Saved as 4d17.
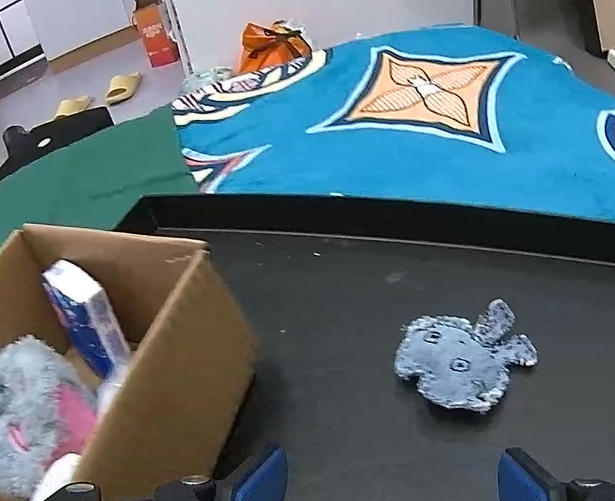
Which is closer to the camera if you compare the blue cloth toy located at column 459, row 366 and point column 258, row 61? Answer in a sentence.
The blue cloth toy located at column 459, row 366 is closest.
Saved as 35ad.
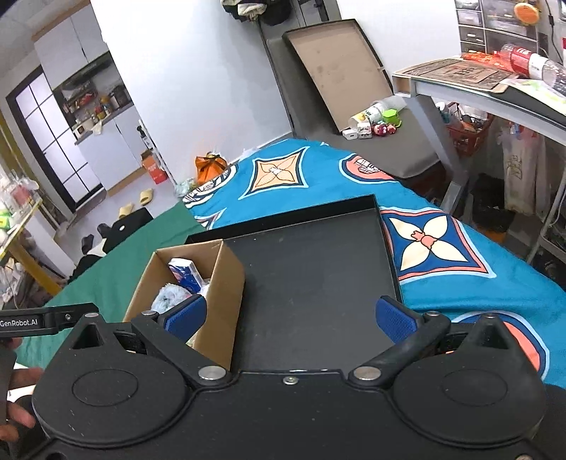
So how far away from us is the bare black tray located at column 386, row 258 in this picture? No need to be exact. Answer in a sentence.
The camera is 40 cm from the bare black tray located at column 386, row 258.
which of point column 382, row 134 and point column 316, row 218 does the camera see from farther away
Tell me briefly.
Point column 382, row 134.
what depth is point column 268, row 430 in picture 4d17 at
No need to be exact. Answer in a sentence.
The depth is 27 cm.
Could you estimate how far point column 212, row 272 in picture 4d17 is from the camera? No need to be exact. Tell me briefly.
Depth: 24 cm.
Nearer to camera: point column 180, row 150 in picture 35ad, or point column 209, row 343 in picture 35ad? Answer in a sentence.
Point column 209, row 343 in picture 35ad is closer to the camera.
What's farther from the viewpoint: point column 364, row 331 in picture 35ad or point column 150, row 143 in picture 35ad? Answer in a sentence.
I'd go with point column 150, row 143 in picture 35ad.
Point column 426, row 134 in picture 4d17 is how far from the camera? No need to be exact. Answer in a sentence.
That's 45 cm.
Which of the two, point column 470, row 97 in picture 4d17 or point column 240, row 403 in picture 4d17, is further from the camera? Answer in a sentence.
I think point column 470, row 97 in picture 4d17.
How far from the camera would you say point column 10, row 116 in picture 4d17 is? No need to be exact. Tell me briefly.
About 225 cm from the camera.
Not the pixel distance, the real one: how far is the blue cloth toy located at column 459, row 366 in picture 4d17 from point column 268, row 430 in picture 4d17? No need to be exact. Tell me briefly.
11 cm
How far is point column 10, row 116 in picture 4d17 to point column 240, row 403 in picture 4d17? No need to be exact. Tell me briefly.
~256 cm
